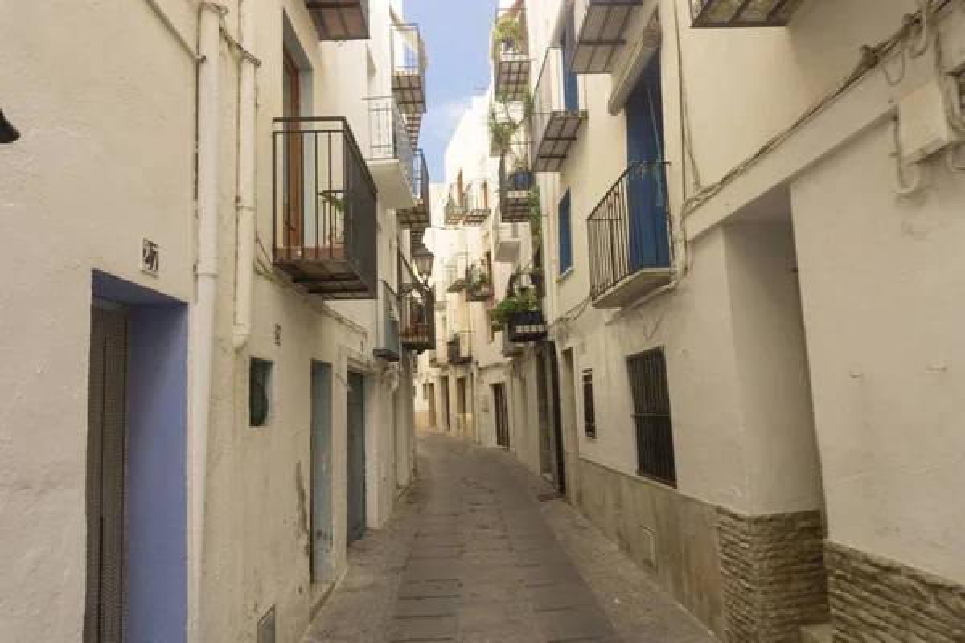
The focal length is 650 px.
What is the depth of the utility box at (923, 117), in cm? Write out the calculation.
Opposite edges: (927, 82), (926, 158)
Real size ~ 33.8 cm
Size in pixels = sqrt((927 - 926)**2 + (158 - 82)**2) = 76 px
Depth = focal length * real size / size in pixels = 650 * 33.8 / 76 = 289.1 cm
